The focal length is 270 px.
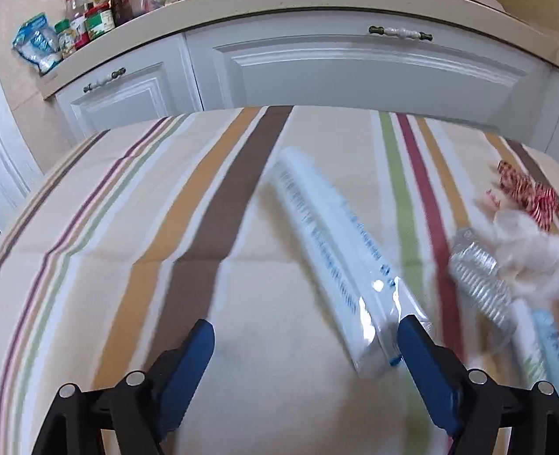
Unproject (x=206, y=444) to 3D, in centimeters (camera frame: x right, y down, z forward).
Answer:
(-3.4, 9.0, 8.4)

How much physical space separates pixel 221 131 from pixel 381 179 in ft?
0.568

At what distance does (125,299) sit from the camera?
14.0 cm

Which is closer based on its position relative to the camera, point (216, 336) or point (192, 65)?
point (216, 336)

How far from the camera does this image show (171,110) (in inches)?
19.80

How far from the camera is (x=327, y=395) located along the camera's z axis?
0.310 feet

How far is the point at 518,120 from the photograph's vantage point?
0.422 meters

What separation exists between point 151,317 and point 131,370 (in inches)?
1.26

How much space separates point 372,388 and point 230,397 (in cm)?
6.2

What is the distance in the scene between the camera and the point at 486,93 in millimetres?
402

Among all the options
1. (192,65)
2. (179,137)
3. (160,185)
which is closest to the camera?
(160,185)

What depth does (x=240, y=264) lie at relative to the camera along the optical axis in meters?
0.145

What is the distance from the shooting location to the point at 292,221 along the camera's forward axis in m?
0.164

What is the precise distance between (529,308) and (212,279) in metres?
0.173

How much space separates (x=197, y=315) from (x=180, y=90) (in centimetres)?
49.9

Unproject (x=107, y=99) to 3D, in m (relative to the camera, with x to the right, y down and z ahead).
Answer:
(-0.394, -0.295, 0.467)

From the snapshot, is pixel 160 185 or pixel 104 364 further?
pixel 160 185

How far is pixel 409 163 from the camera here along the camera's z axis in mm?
196

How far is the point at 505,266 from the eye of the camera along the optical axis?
0.345ft

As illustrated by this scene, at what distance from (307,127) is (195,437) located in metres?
0.257

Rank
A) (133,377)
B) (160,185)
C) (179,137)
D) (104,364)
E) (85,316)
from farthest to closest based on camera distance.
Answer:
(179,137)
(160,185)
(85,316)
(104,364)
(133,377)

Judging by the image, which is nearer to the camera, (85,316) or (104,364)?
(104,364)

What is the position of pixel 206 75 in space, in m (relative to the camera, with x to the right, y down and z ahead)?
(-0.149, -0.302, 0.462)
